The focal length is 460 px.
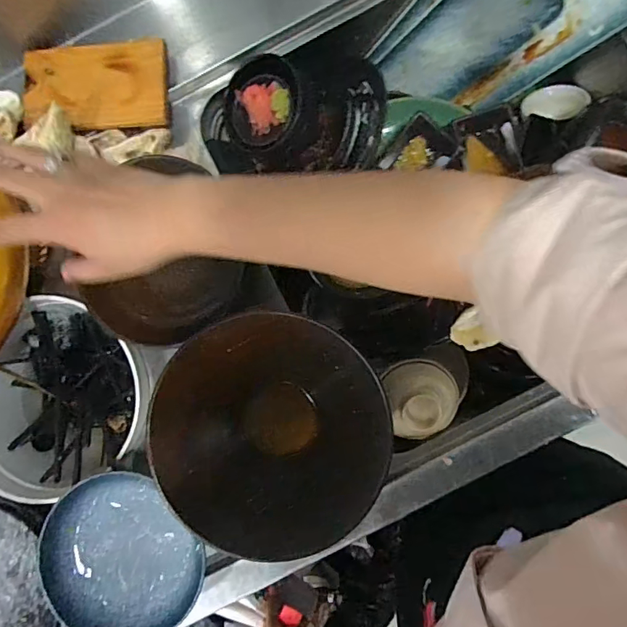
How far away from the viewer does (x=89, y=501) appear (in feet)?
1.617

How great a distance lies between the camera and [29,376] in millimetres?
625

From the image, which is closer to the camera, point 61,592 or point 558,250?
point 558,250

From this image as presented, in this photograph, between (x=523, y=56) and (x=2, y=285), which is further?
(x=523, y=56)

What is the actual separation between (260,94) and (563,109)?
41.8 centimetres

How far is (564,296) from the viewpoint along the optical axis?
200 mm

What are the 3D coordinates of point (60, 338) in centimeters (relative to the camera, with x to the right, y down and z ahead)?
(-34.9, 3.4, 63.7)

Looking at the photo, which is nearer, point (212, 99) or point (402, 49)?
point (212, 99)

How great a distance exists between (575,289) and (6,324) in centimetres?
55.4

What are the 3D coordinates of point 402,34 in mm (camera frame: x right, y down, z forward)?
(119, -374, 622)

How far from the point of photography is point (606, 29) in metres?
0.535

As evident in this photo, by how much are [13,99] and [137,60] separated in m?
0.173

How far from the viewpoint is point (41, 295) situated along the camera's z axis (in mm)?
549

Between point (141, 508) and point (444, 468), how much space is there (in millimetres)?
332

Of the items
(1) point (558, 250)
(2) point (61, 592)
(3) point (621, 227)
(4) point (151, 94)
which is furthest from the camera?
(4) point (151, 94)

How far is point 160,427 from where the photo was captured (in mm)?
442

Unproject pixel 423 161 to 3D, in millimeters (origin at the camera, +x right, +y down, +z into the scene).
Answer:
(126, -174, 533)

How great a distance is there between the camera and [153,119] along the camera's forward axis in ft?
1.765

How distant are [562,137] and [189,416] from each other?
1.771 feet

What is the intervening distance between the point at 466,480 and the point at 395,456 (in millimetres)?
80

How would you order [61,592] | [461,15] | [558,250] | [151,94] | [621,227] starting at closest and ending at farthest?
[621,227] < [558,250] < [61,592] < [151,94] < [461,15]

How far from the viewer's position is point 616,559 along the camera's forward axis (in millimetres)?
185

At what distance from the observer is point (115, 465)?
0.510m
